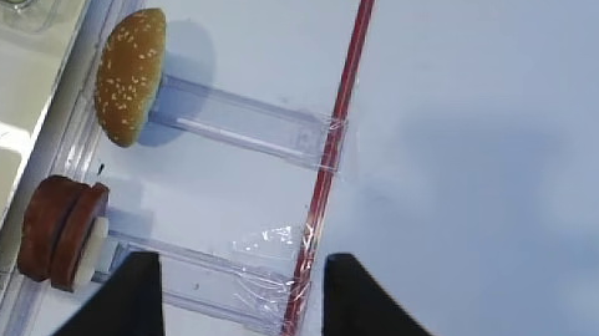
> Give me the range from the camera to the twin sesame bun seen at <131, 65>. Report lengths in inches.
It's roughly 13.5 in from the lens.
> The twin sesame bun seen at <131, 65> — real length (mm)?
It's 81 mm long.
